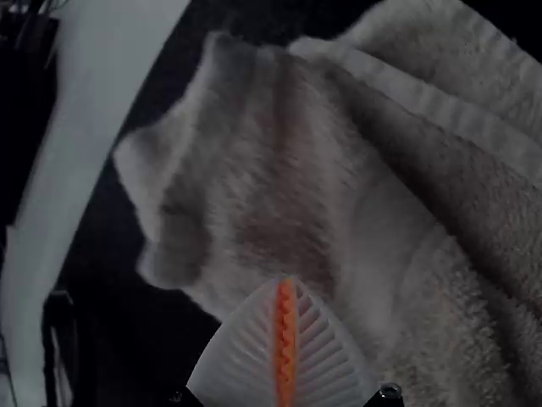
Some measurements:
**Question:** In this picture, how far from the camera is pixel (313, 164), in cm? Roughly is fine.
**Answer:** 15cm

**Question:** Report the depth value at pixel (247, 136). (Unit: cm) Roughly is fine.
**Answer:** 15cm

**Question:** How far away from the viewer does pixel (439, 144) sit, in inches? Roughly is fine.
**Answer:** 5in

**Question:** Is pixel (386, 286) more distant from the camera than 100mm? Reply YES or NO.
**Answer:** YES

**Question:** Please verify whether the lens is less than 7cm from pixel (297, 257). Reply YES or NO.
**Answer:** NO

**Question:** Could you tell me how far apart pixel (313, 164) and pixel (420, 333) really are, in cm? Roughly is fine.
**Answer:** 6cm

